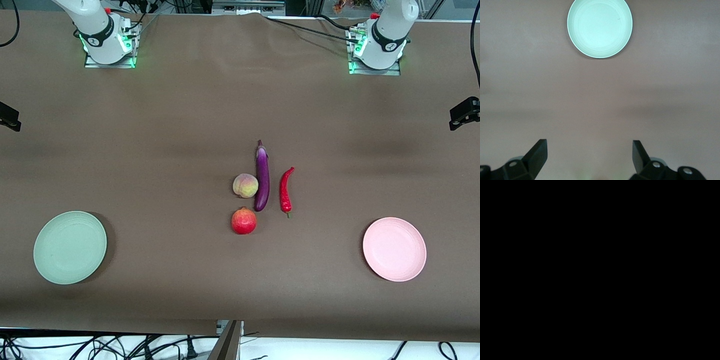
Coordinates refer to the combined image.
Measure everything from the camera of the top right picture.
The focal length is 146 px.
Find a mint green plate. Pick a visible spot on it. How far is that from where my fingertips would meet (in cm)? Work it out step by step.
Where the fingertips would meet: at (591, 143), depth: about 16.4 cm
Mint green plate: at (600, 28), depth: about 52.1 cm
Forward = object depth - fingertip depth = 52.1 - 16.4 = 35.7 cm
Right of the fingertips: about 0.8 cm
Down from the fingertips: about -28.4 cm
Distance = sqrt(forward^2 + right^2 + down^2) = sqrt(35.7^2 + 0.8^2 + (-28.4)^2) = 45.6 cm
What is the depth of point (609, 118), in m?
0.603
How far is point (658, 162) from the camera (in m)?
0.107
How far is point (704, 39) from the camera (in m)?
0.540
